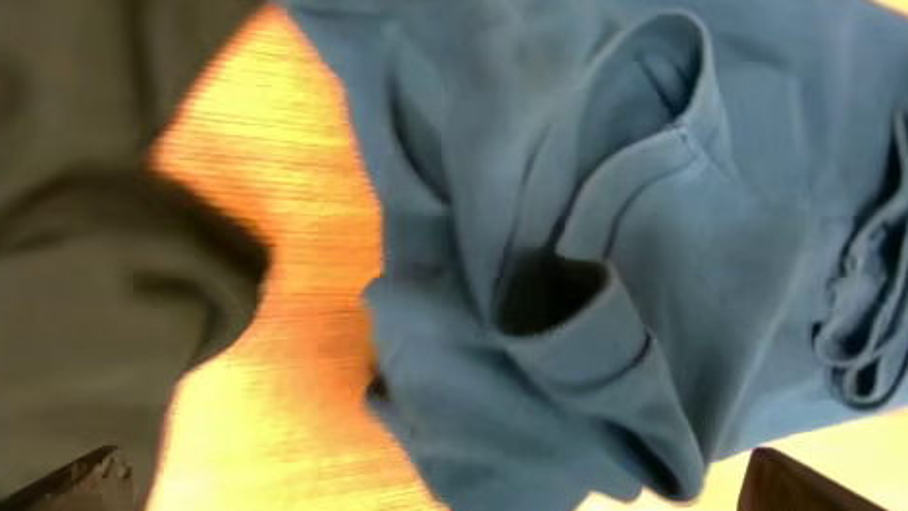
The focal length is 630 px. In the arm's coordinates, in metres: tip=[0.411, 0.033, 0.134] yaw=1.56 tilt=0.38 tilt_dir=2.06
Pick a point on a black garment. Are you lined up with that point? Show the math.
Black garment: pixel (41, 282)
Spot straight below the gripper: (306, 242)
Offset right in the image ≈ -0.075 m
Offset up in the image ≈ 0.006 m (measured parallel to the ground, though from here the point appears below the landing spot)
Image right, in the arm's axes = (cos(yaw), sin(yaw)) = (cos(1.56), sin(1.56)) = (0.011, 1.000)
Image up, in the arm's axes = (-sin(yaw), cos(yaw)) = (-1.000, 0.011)
Move = offset right × image right + offset up × image up = -0.075 × (0.011, 1.000) + 0.006 × (-1.000, 0.011) = (-0.007, -0.075) m
New position = tip + move = (0.411, 0.033) + (-0.007, -0.075) = (0.404, -0.042) m
Length of the move = √((-0.007)² + (-0.075)²) = 0.075 m
Lined up (within 0.02 m)? 0.075 ≥ 0.02, so no
